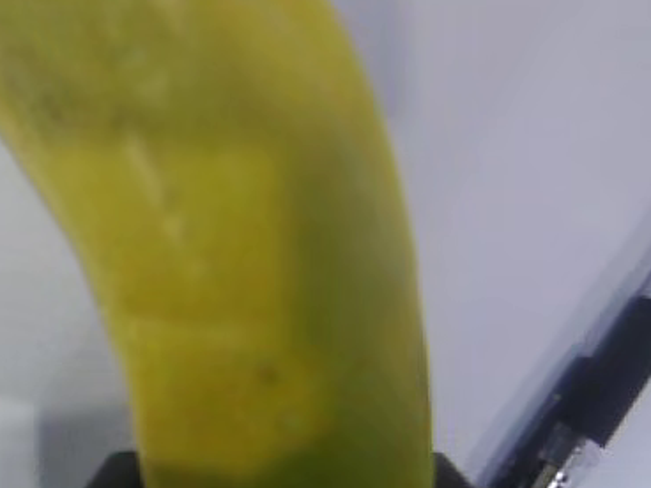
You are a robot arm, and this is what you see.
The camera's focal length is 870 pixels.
How far from the camera would you say pixel (107, 349) is?
A: 20.1 centimeters
B: 7.1 centimeters
C: 10.1 centimeters
D: 14.2 centimeters
Answer: D: 14.2 centimeters
Is the camera more than 20 centimeters away from pixel (99, 441)?
A: No
B: Yes
Answer: A: No
the depth at pixel (326, 421)?
A: 5.4 centimeters
B: 8.7 centimeters
Answer: B: 8.7 centimeters
Figure out whether pixel (443, 239) or pixel (66, 52) is nearer the camera.
A: pixel (66, 52)
B: pixel (443, 239)
Answer: A: pixel (66, 52)
How much distance separates the camera from pixel (455, 15)?
A: 15.6 centimeters
B: 9.7 centimeters
Answer: A: 15.6 centimeters
Tell me how far into the scene pixel (38, 297) sits, measured from the camera.
A: 68.2 centimeters
B: 13.7 centimeters
C: 23.4 centimeters
D: 40.0 centimeters
Answer: B: 13.7 centimeters
What's the as-the-crow-flies distance from pixel (455, 15) to pixel (107, 349)?
A: 8.3 centimeters
B: 1.6 centimeters
C: 4.9 centimeters
D: 2.8 centimeters
Answer: A: 8.3 centimeters
